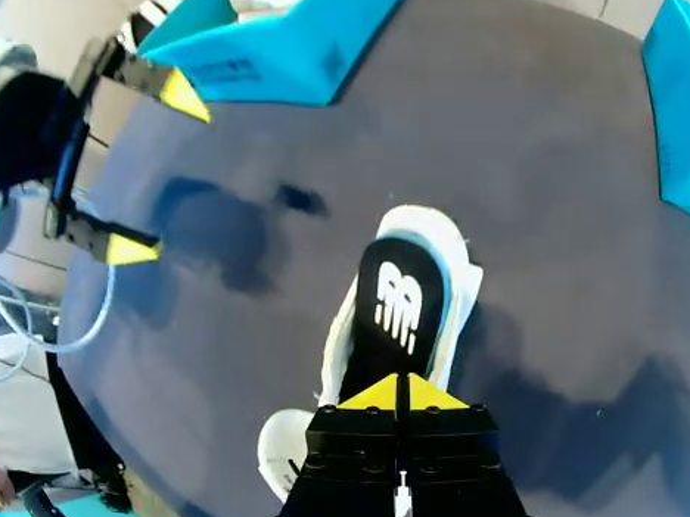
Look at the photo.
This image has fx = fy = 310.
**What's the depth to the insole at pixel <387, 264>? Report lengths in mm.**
181 millimetres

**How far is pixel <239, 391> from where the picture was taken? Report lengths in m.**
0.309 metres

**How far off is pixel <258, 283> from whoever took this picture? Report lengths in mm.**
326 millimetres

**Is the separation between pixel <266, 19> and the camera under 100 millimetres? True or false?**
False

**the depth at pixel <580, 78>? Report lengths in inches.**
10.1 inches

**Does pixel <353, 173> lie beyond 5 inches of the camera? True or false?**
True

